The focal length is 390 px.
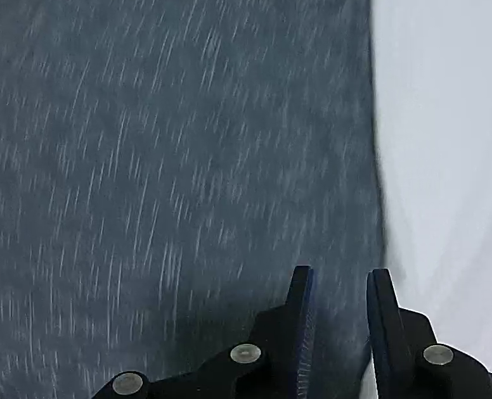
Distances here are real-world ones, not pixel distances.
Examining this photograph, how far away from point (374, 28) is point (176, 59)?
157 mm

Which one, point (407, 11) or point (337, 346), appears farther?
point (407, 11)

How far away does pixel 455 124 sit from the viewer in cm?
25.8

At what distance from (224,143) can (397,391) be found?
0.191 meters

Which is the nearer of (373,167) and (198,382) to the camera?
(198,382)

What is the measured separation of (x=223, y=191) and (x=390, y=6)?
0.212 meters

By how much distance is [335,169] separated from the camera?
0.244 m

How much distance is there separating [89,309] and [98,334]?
0.047 ft

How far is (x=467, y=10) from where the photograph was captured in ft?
0.964

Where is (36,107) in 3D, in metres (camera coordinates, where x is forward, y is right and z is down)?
(0.224, -0.140, -0.055)

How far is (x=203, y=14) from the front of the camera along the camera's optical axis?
26.3 cm

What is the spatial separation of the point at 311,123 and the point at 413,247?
10.6cm

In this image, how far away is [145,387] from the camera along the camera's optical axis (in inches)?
2.80

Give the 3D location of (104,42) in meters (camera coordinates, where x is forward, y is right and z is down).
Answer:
(0.240, -0.102, -0.102)

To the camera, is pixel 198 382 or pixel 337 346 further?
pixel 337 346

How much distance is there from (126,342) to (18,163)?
0.126 m

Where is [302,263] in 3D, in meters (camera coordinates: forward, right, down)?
(0.225, 0.032, 0.038)

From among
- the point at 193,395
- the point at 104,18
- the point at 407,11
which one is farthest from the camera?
the point at 407,11

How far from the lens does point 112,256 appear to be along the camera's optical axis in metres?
0.211

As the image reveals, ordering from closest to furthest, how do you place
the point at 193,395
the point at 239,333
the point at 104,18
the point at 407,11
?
the point at 193,395 < the point at 239,333 < the point at 104,18 < the point at 407,11

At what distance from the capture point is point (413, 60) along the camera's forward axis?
271 mm

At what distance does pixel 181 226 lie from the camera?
221 mm

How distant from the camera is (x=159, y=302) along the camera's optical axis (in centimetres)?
20.9
